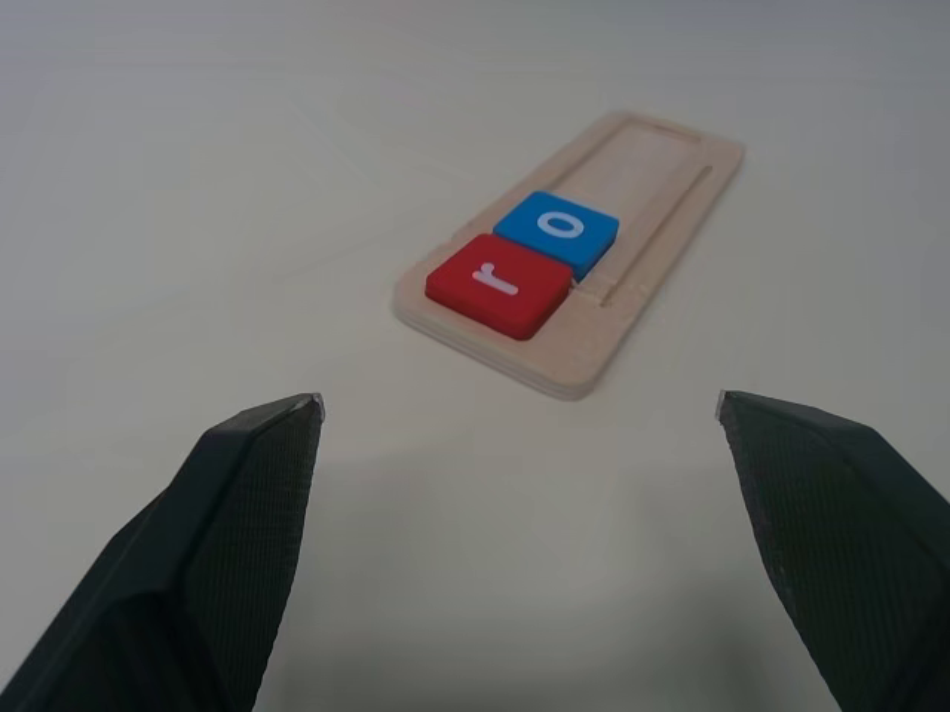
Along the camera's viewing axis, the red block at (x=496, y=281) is 6.4in out.
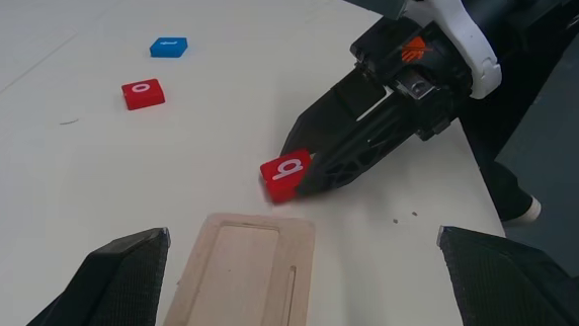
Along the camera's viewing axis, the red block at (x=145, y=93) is 12.7in out.
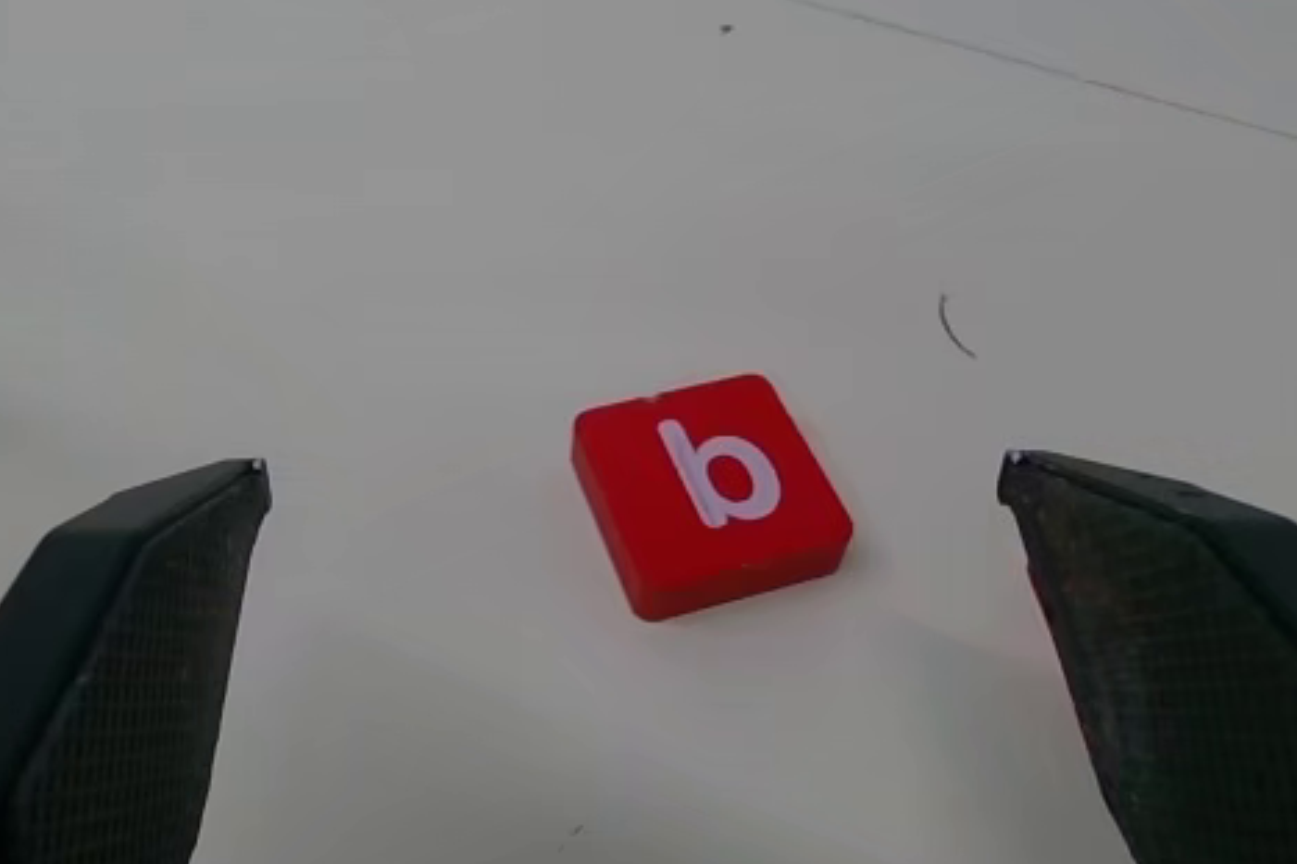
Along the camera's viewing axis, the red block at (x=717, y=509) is 6.0in out.
